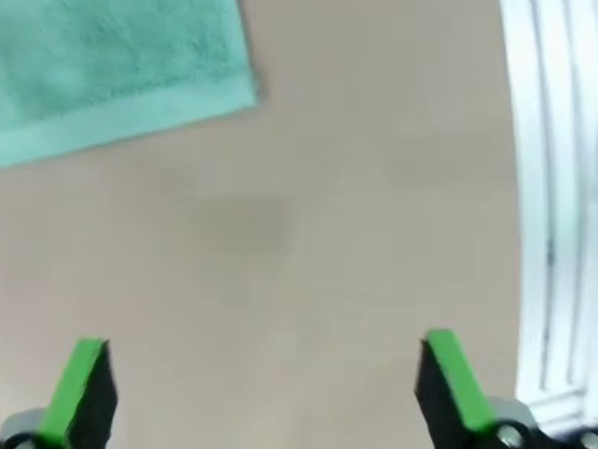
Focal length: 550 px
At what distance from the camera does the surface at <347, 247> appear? Approximately 27.6 centimeters.
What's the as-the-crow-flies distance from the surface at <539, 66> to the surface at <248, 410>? I get 31.8 centimeters.
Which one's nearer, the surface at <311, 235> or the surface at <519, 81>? Pretty sure it's the surface at <311, 235>.
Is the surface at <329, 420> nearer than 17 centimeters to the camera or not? No.
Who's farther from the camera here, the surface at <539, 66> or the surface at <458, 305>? The surface at <539, 66> is the farther one.
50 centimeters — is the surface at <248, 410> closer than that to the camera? Yes.
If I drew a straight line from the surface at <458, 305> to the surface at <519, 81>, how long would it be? It comes to 19.6 centimeters.
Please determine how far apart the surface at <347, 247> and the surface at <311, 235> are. approx 2.0 centimeters
